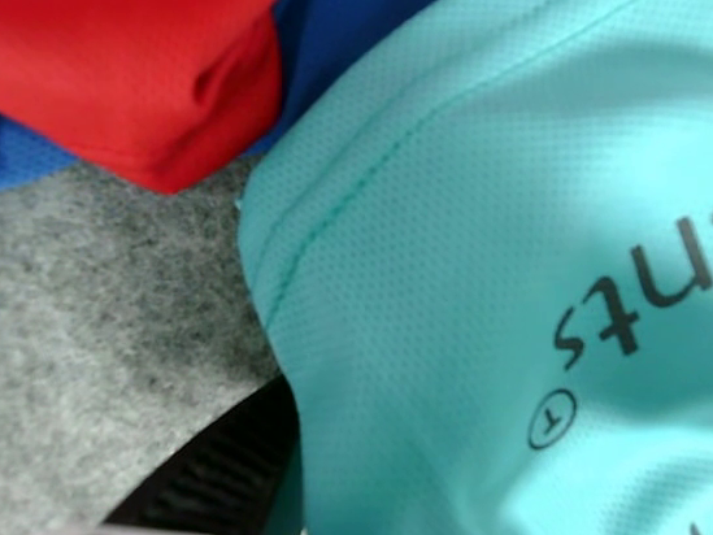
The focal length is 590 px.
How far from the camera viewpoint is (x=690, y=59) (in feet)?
0.316

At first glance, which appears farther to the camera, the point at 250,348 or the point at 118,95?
the point at 250,348

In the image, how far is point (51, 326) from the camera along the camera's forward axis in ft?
0.359

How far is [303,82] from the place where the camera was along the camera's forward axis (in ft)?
0.351

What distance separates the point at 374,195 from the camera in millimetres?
91

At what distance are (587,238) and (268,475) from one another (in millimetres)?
62

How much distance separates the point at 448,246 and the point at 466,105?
22 millimetres

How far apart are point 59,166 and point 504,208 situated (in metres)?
0.075

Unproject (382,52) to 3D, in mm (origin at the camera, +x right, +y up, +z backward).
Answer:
(4, 34, -94)

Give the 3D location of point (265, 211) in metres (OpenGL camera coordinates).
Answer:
(-0.015, 0.009, -0.098)

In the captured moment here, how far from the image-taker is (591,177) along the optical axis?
0.291ft

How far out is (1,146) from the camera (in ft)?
0.313

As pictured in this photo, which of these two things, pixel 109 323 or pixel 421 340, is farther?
pixel 109 323

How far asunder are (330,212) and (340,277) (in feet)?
0.034

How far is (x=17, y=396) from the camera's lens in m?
0.109

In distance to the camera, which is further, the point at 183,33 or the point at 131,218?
the point at 131,218

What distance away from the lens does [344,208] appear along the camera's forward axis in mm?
92

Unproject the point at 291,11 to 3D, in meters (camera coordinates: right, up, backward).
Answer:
(-0.011, 0.045, -0.105)

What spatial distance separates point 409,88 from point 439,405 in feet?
0.161

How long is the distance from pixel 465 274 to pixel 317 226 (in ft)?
0.080

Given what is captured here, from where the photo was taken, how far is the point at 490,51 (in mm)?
93
